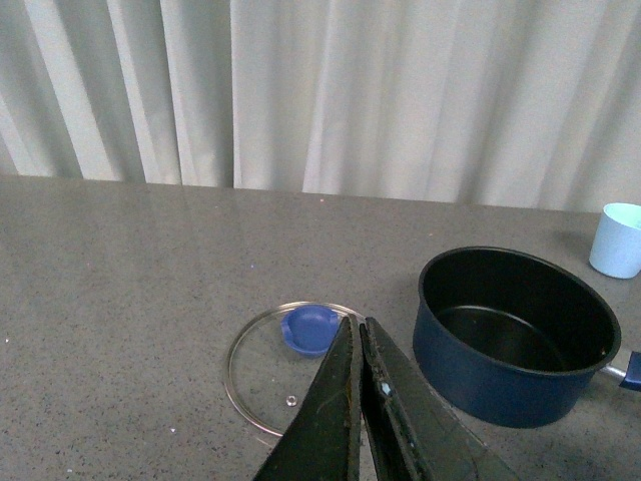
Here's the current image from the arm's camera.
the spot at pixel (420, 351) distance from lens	15.3 in
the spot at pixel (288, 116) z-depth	26.8 in
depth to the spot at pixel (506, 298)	17.8 in
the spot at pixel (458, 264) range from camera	17.1 in
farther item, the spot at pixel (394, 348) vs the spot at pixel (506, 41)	the spot at pixel (506, 41)
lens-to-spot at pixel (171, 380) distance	15.0 in
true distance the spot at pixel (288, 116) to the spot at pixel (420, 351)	18.1 in
